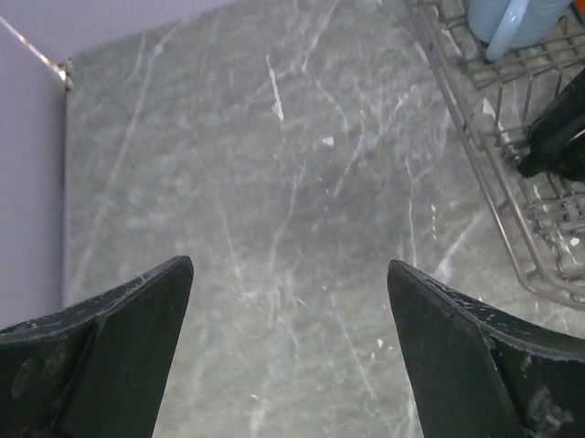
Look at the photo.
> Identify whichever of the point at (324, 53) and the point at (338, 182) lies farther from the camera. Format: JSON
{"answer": "point at (324, 53)"}
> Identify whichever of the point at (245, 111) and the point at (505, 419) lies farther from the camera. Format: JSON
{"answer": "point at (245, 111)"}
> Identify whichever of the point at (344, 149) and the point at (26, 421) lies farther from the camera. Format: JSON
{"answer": "point at (344, 149)"}
